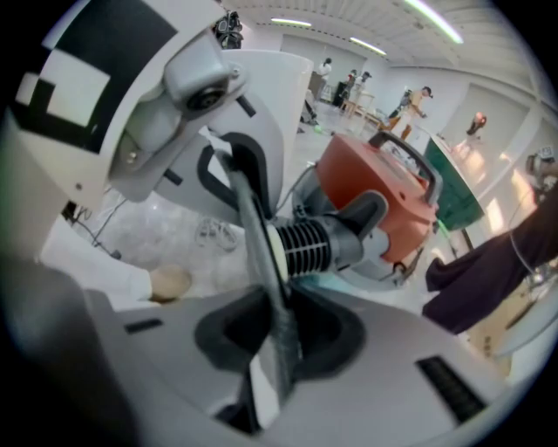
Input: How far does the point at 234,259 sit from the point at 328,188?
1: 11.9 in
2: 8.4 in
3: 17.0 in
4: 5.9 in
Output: 3
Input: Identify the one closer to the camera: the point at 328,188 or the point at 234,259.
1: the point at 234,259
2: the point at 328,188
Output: 2
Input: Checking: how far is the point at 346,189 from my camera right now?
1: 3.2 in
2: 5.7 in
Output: 2
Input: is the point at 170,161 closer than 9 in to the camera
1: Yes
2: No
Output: 1
